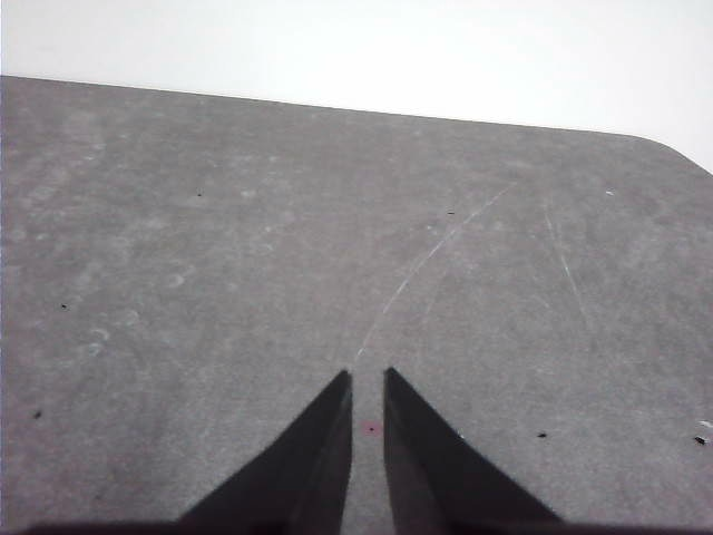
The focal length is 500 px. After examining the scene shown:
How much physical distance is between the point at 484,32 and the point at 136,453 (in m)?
0.604

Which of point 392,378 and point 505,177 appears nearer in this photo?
point 392,378

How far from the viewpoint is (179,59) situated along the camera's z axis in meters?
0.636

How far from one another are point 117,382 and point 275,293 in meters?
0.110

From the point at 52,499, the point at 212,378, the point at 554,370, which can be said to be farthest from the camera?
the point at 554,370

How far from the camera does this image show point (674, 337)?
1.154 feet

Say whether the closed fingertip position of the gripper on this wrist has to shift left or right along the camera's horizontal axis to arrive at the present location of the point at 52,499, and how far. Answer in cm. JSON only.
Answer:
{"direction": "left", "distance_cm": 12.9}

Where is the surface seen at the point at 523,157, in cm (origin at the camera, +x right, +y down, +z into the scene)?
(19.4, -13.4, 62.1)

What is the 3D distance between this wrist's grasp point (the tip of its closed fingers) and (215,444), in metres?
0.146

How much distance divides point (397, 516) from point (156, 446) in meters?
0.170

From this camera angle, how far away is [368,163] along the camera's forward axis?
1.790ft

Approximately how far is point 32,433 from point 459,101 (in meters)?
0.606

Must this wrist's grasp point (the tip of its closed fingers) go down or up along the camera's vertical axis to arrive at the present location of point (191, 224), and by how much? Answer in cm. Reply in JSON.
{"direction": "up", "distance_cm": 6.2}

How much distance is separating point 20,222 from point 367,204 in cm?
27.1

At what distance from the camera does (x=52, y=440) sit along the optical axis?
0.749 feet

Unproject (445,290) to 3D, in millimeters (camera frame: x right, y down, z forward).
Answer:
(58, 18, 364)

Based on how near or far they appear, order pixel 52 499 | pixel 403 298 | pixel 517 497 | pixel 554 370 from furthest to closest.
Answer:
pixel 403 298 > pixel 554 370 > pixel 52 499 > pixel 517 497

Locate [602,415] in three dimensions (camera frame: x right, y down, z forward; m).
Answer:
(0.132, 0.083, 0.282)

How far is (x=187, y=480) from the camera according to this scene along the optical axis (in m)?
0.221

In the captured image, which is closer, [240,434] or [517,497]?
[517,497]

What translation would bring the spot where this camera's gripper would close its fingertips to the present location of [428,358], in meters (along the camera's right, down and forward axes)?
(0.037, 0.026, 0.180)

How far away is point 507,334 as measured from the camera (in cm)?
33.1

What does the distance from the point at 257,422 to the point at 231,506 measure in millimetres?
190

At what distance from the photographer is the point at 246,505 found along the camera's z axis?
7.0 centimetres

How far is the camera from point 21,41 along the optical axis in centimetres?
61.6

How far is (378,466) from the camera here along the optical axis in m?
0.238
